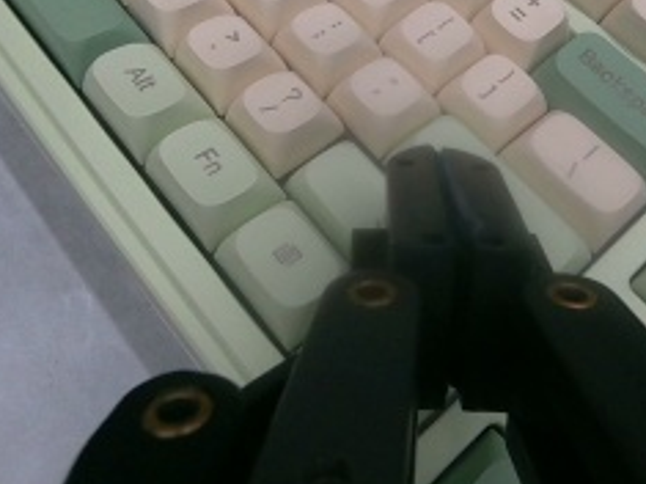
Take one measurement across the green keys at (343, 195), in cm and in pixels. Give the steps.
True size ≈ 1.5 cm
Edges: (316, 221), (377, 165)
Size in pixels = √((377 - 316)² + (221 - 165)²) = 83 px
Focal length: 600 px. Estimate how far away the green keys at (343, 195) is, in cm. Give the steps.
Depth = focal length · true size / size in pixels = 600 · 1.5 / 83 = 10.8 cm
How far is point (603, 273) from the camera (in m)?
0.11
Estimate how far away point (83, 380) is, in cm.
11.5
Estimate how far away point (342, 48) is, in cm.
12.5
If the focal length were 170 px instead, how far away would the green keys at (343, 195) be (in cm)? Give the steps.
Depth = focal length · true size / size in pixels = 170 · 1.5 / 83 = 3.1 cm
